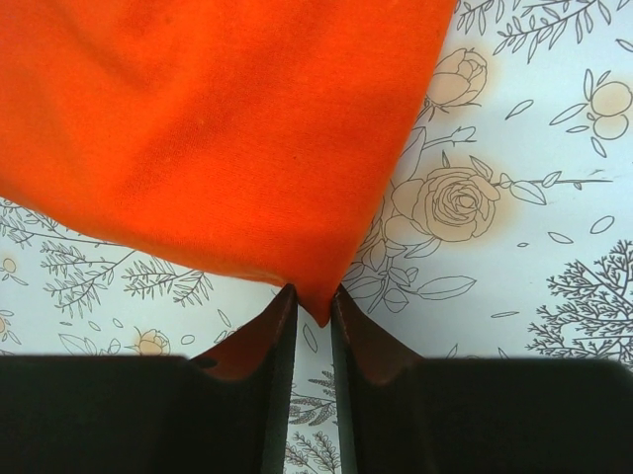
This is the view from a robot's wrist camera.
**Question:** Tell me the distance from the camera to pixel (87,346).
**Answer:** 19.9 cm

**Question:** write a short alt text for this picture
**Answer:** a dark gripper pinches the corner of a bright piece of fabric above a floral-patterned surface.

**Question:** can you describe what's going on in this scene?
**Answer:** two dark gripper fingers are holding the corner of a bright orange piece of fabric. underneath is a white surface printed with line drawings of flowers, leaves and branches, some with a soft tan tint.

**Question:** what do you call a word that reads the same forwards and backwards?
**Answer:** a palindrome

**Question:** What depth would a depth sensor at the camera report for the point seen at (197,128)?
**Answer:** 13.4 cm

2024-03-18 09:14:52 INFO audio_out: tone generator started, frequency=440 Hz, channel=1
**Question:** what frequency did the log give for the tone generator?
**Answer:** 440 hz

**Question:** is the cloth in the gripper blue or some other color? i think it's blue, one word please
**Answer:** orange

**Question:** How far do you reckon pixel (365,39) is from the point seen at (197,128)?
**Answer:** 6.3 cm

**Question:** farther from camera: pixel (432,312) than pixel (71,404)? Return a boolean.
**Answer:** true

